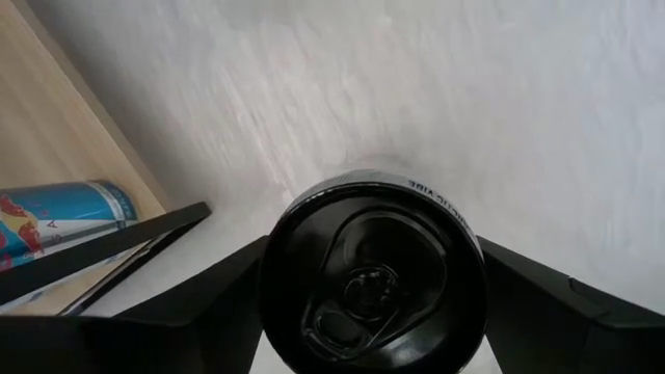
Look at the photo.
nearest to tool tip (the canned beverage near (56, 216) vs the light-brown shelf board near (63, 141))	canned beverage
